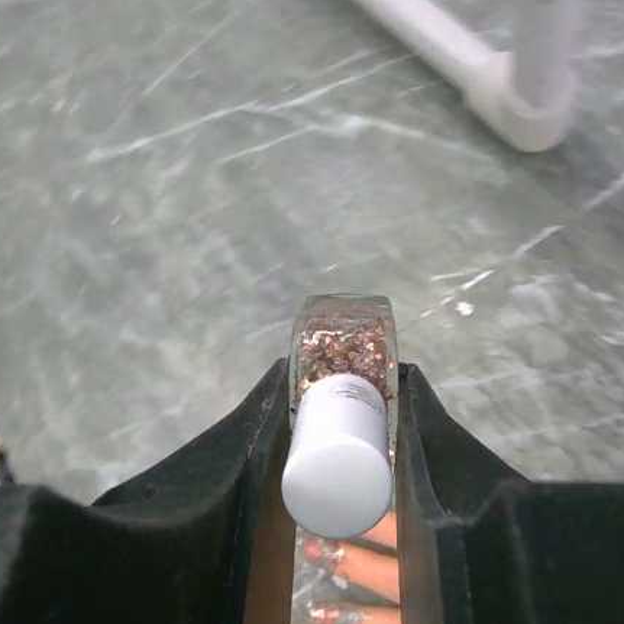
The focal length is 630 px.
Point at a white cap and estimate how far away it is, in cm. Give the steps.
Position in the image: (338, 466)
Opposite edges: (288, 456), (388, 456)
Apparent span = 388 - 288 = 100 px
True span ≈ 1.4 cm
Distance from the camera = focal length × true span / apparent span = 630 × 1.4 / 100 = 8.8 cm
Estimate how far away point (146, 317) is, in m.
0.348
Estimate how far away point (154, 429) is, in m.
0.332
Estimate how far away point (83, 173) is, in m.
0.379
